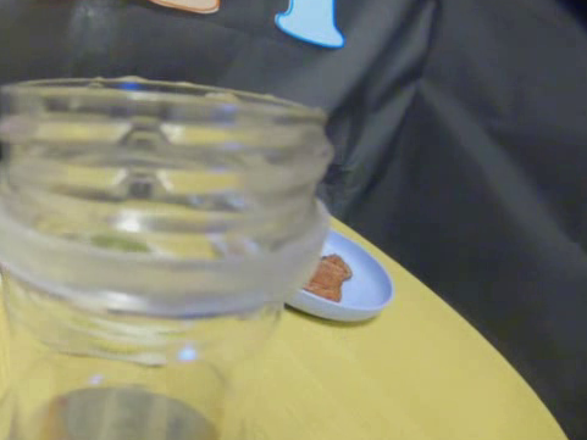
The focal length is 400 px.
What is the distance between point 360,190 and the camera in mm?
965

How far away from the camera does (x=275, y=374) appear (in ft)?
0.902

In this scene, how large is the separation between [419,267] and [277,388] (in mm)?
812

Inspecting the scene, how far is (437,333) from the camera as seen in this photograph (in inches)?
17.72

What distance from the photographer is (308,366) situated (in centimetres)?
30.0

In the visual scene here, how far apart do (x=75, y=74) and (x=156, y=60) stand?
13.4cm

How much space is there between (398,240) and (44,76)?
871 millimetres

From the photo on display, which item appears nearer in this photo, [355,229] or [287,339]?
[287,339]

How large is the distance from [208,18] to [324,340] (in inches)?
23.53

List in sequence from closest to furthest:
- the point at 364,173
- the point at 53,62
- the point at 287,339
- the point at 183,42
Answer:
the point at 287,339 < the point at 53,62 < the point at 183,42 < the point at 364,173

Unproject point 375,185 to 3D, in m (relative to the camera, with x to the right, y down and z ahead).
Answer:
(0.210, -0.102, 0.994)

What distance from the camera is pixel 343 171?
2.996 feet

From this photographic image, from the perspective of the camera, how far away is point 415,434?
0.884ft

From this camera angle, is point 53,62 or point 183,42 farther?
point 183,42

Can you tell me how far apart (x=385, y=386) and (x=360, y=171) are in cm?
69.8

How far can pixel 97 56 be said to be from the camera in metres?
0.511

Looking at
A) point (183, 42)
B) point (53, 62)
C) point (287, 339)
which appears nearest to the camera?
point (287, 339)

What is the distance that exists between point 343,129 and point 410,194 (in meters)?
0.267

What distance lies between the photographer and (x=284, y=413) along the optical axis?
9.52 inches

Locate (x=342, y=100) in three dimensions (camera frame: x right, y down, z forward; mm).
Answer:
(130, -299, 853)

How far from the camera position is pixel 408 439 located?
0.262 m

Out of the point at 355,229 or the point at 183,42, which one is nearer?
the point at 183,42

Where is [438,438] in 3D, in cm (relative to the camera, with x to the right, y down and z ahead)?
(14.2, 18.2, 27.2)
